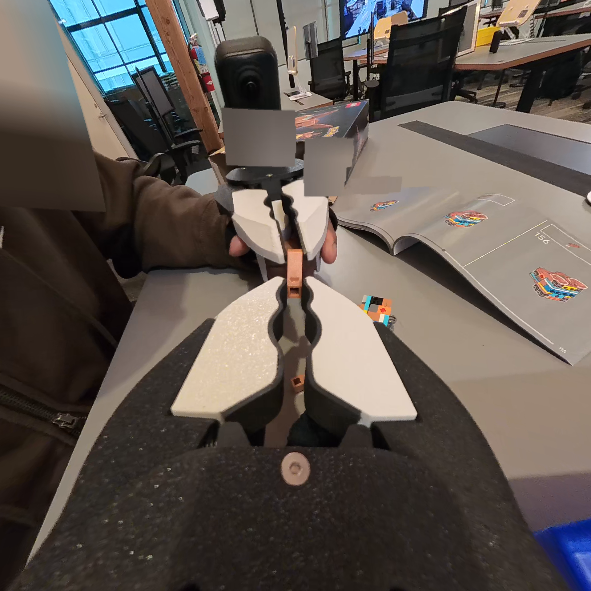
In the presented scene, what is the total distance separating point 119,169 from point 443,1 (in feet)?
23.740

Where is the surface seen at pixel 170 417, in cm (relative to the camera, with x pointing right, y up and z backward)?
(-3.1, -3.1, -6.2)

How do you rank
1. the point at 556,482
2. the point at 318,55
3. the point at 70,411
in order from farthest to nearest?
the point at 318,55 > the point at 70,411 > the point at 556,482

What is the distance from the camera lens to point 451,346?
19.9 cm

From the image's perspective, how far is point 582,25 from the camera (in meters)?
2.931

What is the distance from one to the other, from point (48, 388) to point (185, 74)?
296.7cm

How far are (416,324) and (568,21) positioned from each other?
5.488m

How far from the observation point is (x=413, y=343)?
8.19 inches

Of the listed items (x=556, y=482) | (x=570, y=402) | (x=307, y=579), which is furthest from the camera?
(x=570, y=402)

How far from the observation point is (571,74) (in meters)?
2.645

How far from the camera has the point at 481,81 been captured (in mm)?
3766

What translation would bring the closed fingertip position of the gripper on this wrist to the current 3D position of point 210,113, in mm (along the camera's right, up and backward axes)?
(-844, 1794, -2306)

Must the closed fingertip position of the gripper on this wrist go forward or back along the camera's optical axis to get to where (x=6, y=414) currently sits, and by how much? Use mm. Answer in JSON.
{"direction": "forward", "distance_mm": 27}

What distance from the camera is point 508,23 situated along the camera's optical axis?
1902 millimetres

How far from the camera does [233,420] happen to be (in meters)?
0.064

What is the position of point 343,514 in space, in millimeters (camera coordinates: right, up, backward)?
(9, -39, -44)

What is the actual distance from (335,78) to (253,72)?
4356 millimetres

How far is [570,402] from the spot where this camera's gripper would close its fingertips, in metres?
0.192

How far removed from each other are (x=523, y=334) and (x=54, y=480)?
14.93 inches

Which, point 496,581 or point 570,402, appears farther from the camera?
point 570,402

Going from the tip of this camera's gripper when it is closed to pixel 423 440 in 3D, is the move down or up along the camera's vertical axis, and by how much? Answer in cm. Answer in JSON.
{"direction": "down", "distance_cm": 4.3}

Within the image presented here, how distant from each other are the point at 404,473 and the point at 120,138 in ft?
14.237

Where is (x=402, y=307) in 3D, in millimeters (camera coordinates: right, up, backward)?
(102, -11, -236)

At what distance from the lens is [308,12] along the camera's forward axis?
4991 millimetres

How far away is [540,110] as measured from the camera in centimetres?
269.7

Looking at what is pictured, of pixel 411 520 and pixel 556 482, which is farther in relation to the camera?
pixel 556 482

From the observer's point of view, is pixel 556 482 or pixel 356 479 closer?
pixel 356 479
